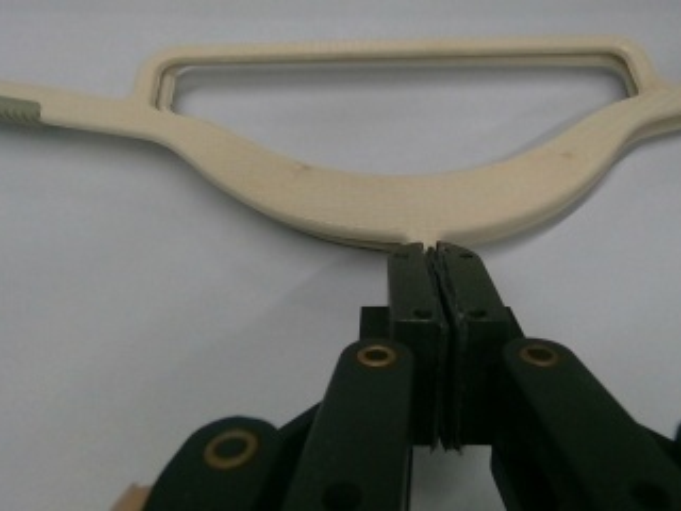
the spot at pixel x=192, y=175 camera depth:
5.3 in
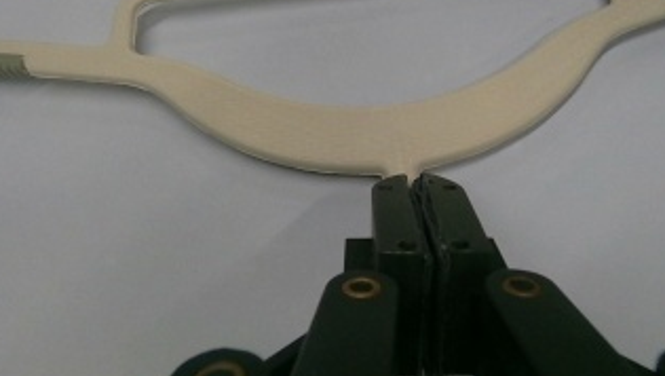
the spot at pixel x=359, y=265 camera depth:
3.3 in
